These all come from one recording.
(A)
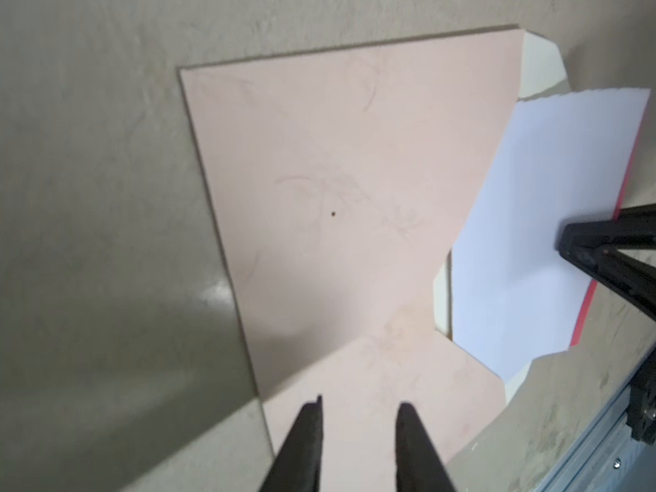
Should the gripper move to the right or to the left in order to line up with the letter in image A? right
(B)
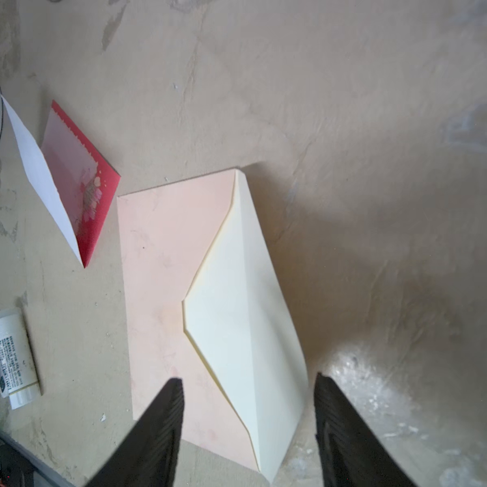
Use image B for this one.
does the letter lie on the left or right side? left
